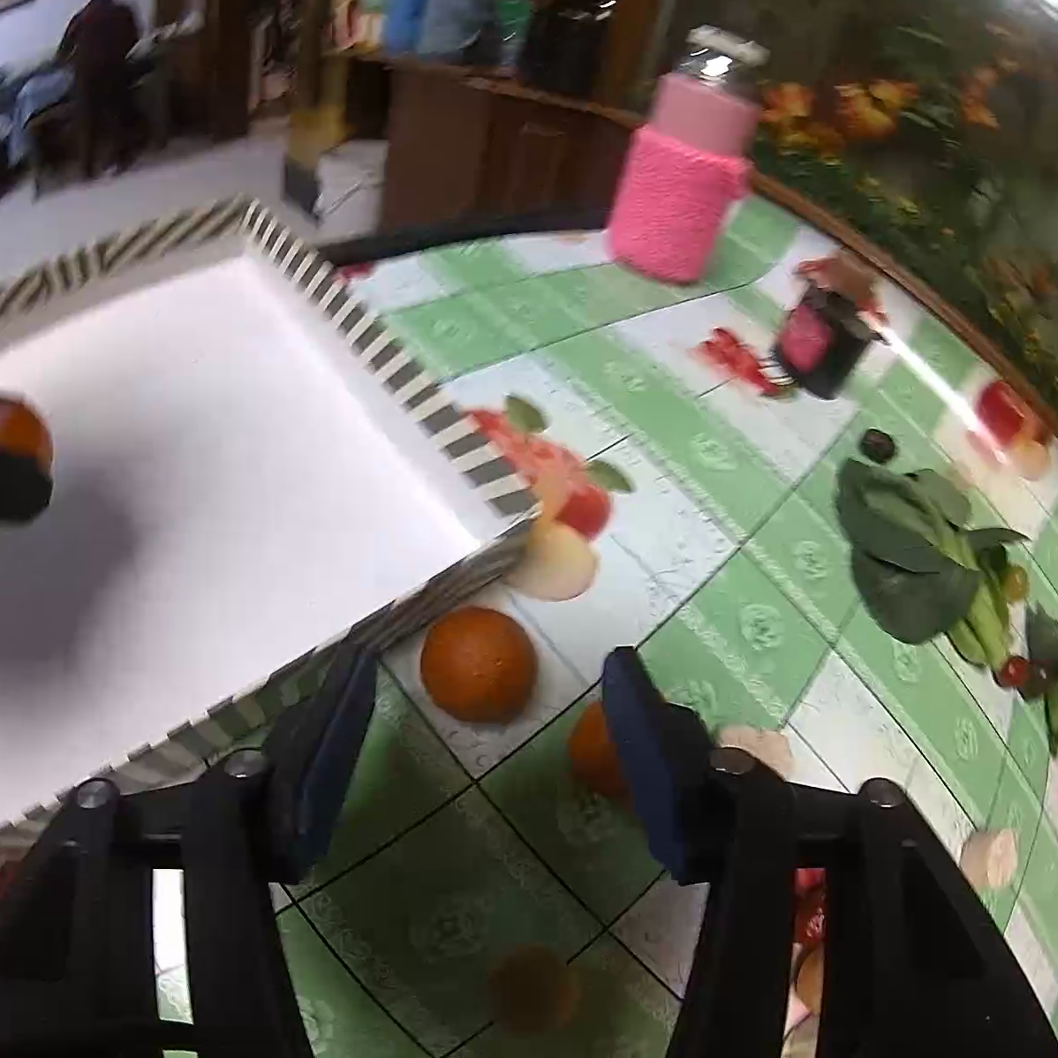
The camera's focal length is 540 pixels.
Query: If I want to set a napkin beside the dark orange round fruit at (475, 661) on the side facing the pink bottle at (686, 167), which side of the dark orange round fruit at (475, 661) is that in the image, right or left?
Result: Right
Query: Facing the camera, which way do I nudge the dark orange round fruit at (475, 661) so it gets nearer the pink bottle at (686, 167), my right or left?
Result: Left
